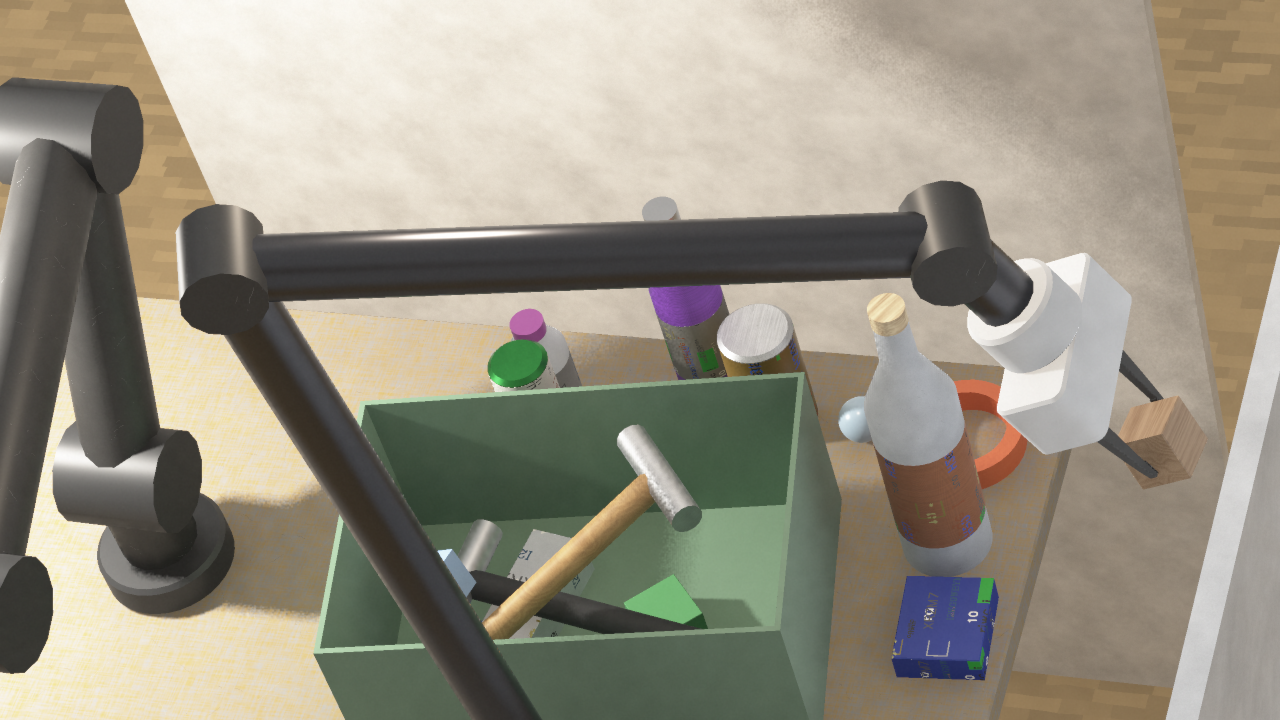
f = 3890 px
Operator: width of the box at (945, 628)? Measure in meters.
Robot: 0.08 metres
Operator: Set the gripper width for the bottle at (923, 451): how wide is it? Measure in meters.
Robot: 0.07 metres
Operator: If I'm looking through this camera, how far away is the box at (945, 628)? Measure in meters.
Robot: 3.16 metres
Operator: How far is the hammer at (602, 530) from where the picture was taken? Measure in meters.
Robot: 3.16 metres
